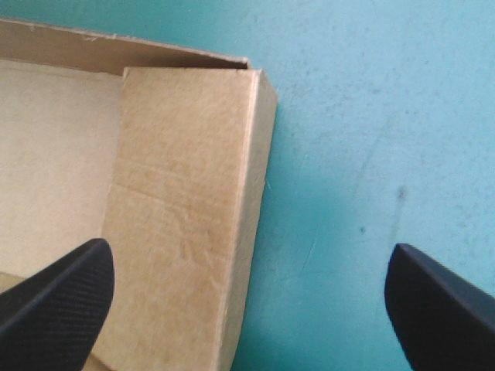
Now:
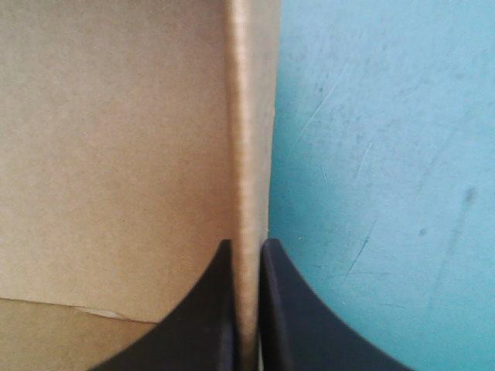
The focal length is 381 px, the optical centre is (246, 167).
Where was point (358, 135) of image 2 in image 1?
[295, 149]
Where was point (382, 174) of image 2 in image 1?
[320, 181]
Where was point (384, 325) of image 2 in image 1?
[338, 320]
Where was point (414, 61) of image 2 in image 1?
[335, 80]
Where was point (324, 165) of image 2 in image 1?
[269, 178]
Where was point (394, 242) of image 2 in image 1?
[338, 242]
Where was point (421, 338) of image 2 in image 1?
[373, 329]
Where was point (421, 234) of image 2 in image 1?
[361, 233]
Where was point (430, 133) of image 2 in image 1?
[357, 141]
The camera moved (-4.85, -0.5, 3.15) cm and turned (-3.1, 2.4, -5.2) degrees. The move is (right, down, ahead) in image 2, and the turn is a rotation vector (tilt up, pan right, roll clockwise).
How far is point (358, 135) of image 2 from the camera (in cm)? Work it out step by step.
Match in image 1: (295, 149)
Lens distortion: small
With the camera's turn undone = (295, 149) rotated by (3.1, -2.4, 5.2) degrees = (281, 132)
Parallax in x = 281 - 358 = -77 px
Pixels from centre = 281 - 246 = 35 px
Depth = (focal length × move right - pixels from centre × move ahead) / parallax = (381 × (-4.85) - 35 × 3.15) / (-77) = (-1847.85 - 110.25) / (-77) = -1958.1 / (-77) = 25.4 cm
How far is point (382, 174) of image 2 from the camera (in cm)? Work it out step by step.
Match in image 1: (320, 181)
Lens distortion: small
With the camera's turn undone = (320, 181) rotated by (3.1, -2.4, 5.2) degrees = (303, 166)
Parallax in x = 303 - 382 = -79 px
Pixels from centre = 303 - 246 = 57 px
Depth = (focal length × move right - pixels from centre × move ahead) / parallax = (381 × (-4.85) - 57 × 3.15) / (-79) = (-1847.85 - 179.55) / (-79) = -2027.4 / (-79) = 25.7 cm
